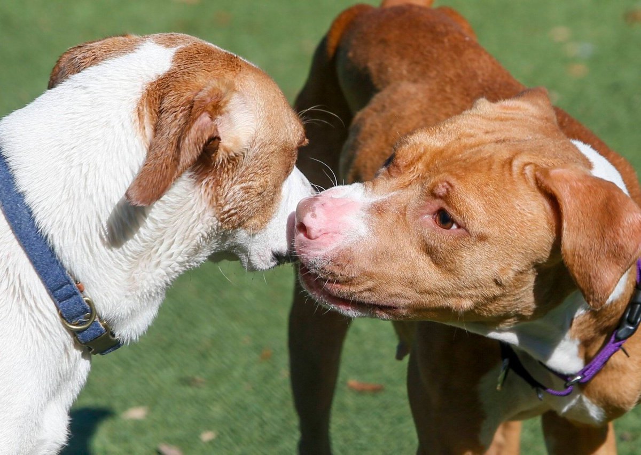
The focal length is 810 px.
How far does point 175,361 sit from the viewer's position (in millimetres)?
5801

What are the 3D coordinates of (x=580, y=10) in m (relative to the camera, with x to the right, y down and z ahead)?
(3.27, -2.73, 10.12)

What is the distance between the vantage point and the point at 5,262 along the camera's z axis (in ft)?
9.33

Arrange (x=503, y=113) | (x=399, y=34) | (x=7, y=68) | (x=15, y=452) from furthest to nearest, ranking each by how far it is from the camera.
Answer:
(x=7, y=68), (x=399, y=34), (x=503, y=113), (x=15, y=452)

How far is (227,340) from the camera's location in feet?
19.6

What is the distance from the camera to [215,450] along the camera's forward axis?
500 centimetres

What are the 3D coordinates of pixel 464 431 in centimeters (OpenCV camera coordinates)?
(62, 89, 349)

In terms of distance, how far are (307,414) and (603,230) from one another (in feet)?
7.91

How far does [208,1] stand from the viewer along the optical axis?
11.1 metres

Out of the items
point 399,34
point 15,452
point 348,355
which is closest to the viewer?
point 15,452

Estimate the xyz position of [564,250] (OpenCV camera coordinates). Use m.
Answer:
(0.87, 0.08, 2.86)

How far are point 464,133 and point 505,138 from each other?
0.17 m

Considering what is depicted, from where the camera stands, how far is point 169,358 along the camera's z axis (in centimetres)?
583

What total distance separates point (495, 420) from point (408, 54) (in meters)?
2.15

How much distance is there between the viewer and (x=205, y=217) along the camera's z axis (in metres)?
3.12

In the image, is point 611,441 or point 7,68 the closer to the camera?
point 611,441

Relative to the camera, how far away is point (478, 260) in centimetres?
304

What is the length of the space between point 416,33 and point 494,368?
6.91 ft

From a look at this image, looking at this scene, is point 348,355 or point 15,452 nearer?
point 15,452

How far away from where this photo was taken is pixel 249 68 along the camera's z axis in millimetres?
3264

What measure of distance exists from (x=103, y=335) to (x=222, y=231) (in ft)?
2.02

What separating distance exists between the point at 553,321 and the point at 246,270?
4.32 feet
